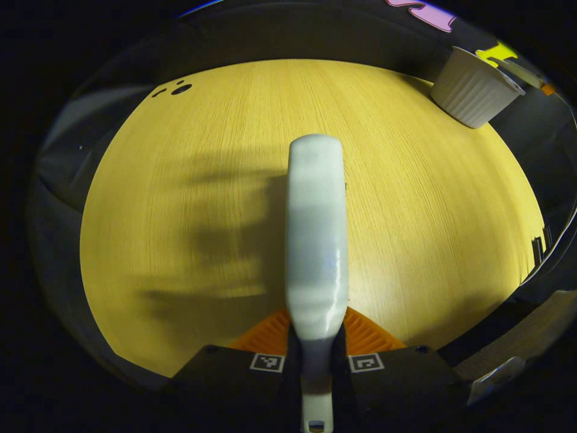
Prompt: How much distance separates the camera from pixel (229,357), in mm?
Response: 60 mm

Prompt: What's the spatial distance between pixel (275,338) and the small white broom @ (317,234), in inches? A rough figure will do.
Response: 3 in

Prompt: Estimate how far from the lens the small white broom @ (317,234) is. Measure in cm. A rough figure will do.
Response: 9 cm

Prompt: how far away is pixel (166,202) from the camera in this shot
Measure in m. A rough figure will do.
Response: 0.19 m

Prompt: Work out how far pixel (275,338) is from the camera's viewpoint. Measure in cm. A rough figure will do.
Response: 8 cm

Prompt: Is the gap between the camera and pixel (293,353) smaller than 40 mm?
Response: no

